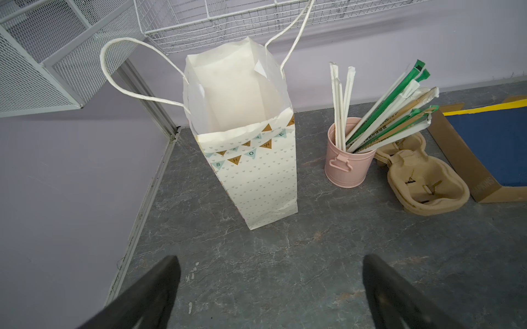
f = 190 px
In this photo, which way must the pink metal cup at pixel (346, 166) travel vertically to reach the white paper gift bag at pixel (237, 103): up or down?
up
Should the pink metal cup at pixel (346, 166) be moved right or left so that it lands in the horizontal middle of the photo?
left
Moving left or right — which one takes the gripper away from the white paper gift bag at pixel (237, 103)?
right
